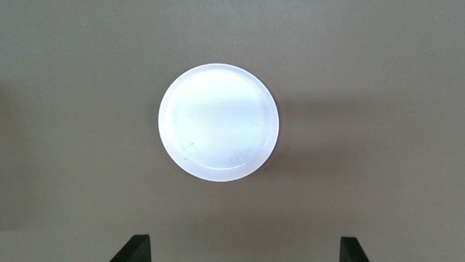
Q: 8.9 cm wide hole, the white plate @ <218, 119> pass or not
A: No
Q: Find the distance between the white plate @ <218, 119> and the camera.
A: 511 mm or so.
